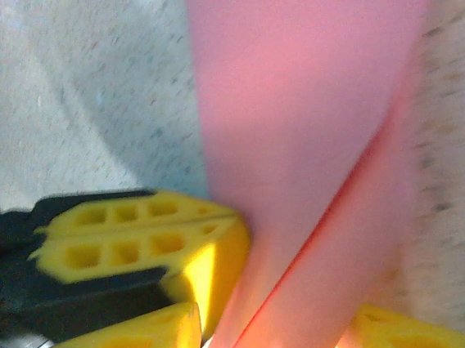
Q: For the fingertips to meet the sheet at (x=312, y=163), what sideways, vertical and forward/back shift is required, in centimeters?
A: Right: 1.4 cm, up: 3.7 cm, forward: 2.9 cm.
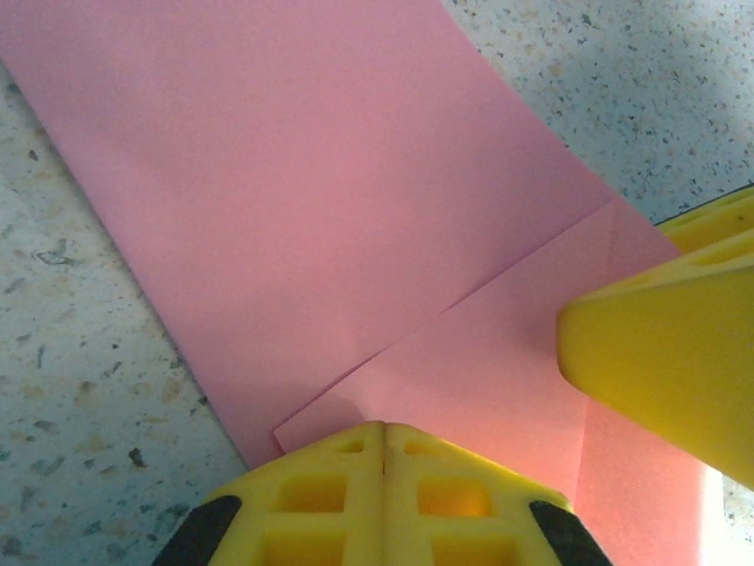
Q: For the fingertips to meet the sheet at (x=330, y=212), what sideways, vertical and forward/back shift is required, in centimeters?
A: Left: 1.2 cm, up: 4.1 cm, forward: 2.8 cm.
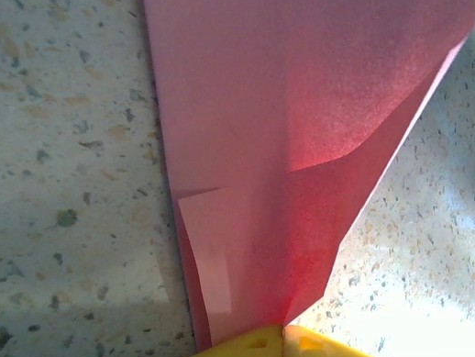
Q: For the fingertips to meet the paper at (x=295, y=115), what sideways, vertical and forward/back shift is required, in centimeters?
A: Right: 0.4 cm, up: 5.1 cm, forward: 4.0 cm.
